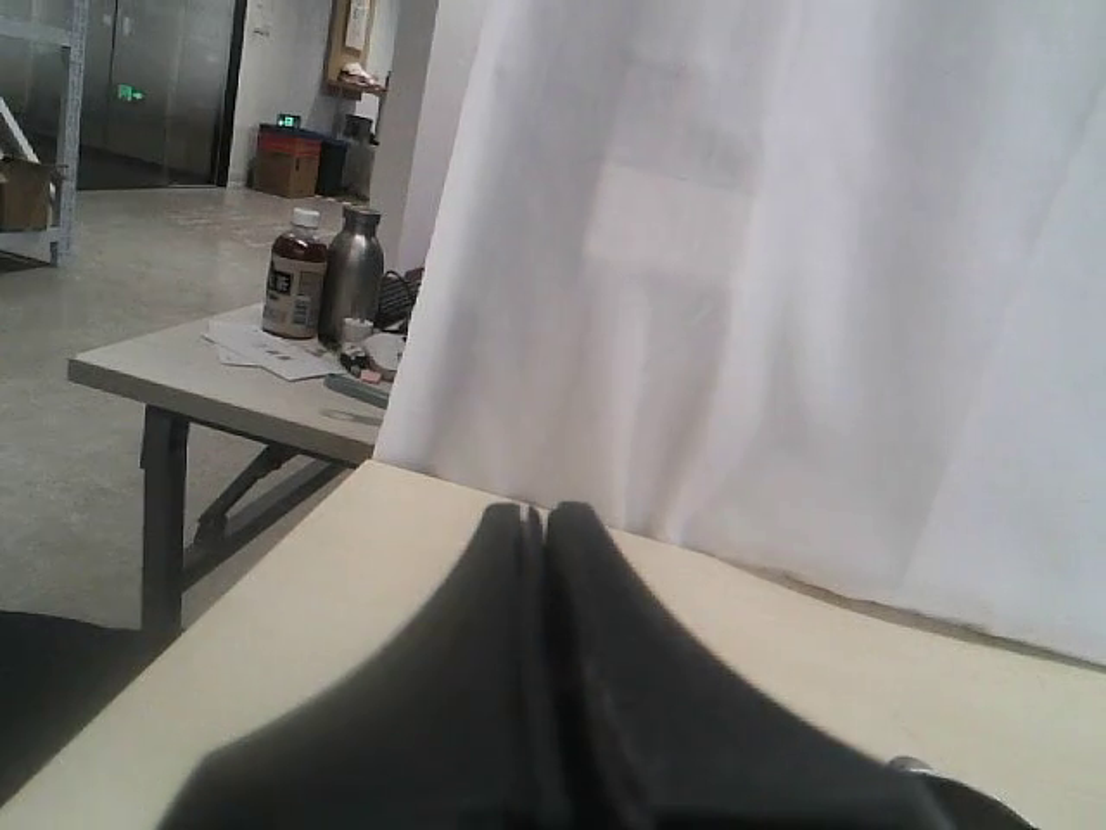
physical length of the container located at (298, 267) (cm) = 15.5
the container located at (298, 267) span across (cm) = 6.2
